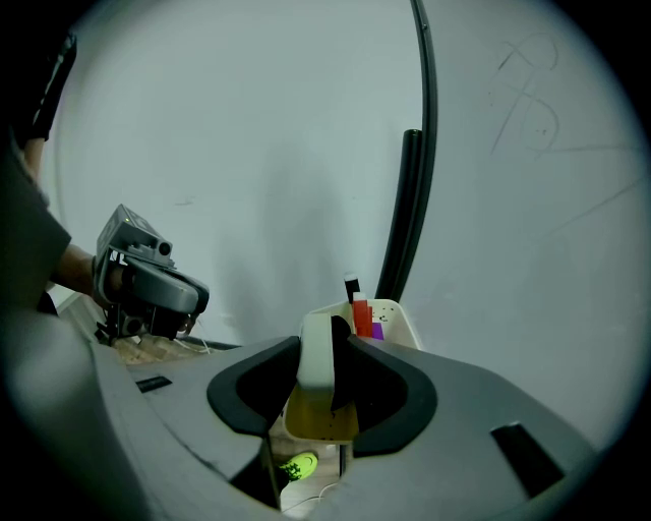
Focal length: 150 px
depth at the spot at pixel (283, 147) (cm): 45.8
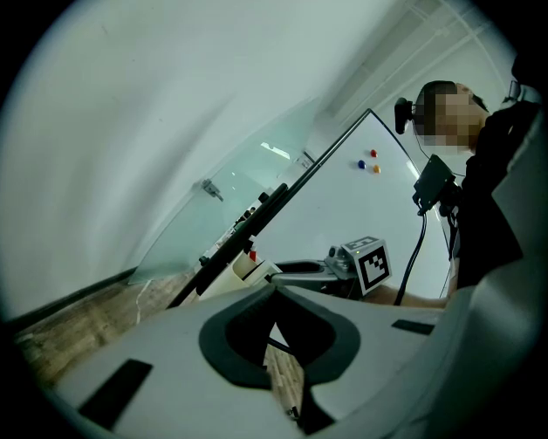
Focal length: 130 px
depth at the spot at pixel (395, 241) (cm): 34.4
